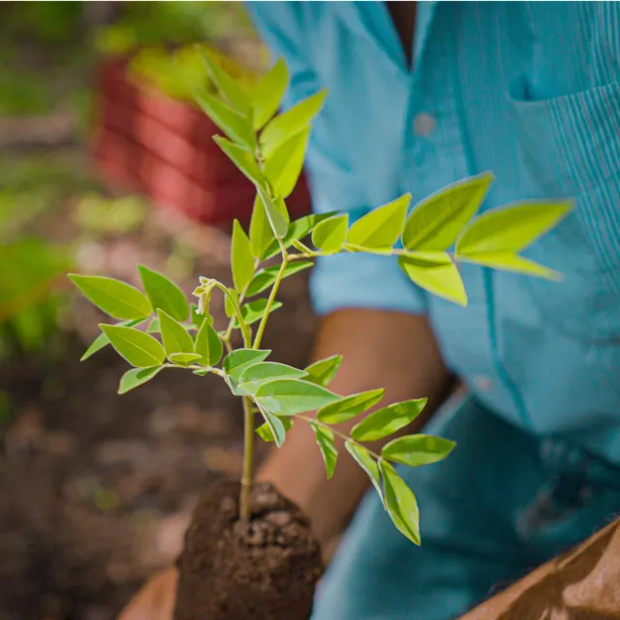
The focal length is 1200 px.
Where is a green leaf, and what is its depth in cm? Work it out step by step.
Position in the image: (511, 228)
Edge pixels: (456, 246), (573, 205)
Span in pixels = √((573 - 456)² + (246 - 205)²) = 124 px
Actual span ≈ 5.5 cm
Depth = focal length · actual span / span in pixels = 1200 · 5.5 / 124 = 53.2 cm
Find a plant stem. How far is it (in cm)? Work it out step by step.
Position in the image: (247, 462)
Edge pixels: (246, 522), (248, 398)
Span in pixels = √((248 - 246)² + (522 - 398)²) = 124 px
Actual span ≈ 7.2 cm
Depth = focal length · actual span / span in pixels = 1200 · 7.2 / 124 = 69.7 cm
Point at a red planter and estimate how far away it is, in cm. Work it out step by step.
Position in the image: (170, 153)
Edge pixels: (100, 103), (294, 217)
Span in pixels = √((294 - 100)² + (217 - 103)²) = 225 px
Actual span ≈ 40.1 cm
Depth = focal length · actual span / span in pixels = 1200 · 40.1 / 225 = 213.9 cm
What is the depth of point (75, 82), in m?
2.625
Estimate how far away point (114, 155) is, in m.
2.266
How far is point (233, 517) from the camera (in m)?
0.720
